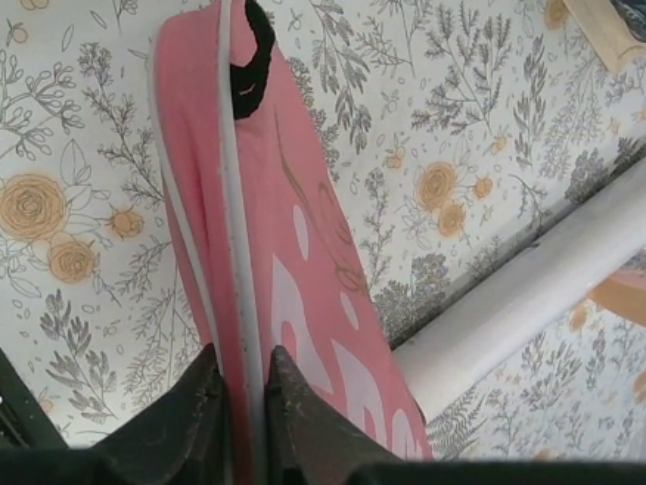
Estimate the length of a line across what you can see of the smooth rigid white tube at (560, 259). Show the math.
Actual size ≈ 6.2 cm
Opposite edges: (543, 237), (586, 293)
Size in pixels = sqrt((586 - 543)^2 + (293 - 237)^2) = 71 px
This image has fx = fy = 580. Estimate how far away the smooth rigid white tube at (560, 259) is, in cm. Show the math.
Depth = focal length * actual size / size in pixels = 580 * 6.2 / 71 = 50.6 cm
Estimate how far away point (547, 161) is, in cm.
50.7
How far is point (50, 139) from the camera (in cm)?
30.8
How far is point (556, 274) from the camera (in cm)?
49.6
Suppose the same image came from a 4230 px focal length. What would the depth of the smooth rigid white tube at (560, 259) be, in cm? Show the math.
Depth = focal length * actual size / size in pixels = 4230 * 6.2 / 71 = 369.4 cm
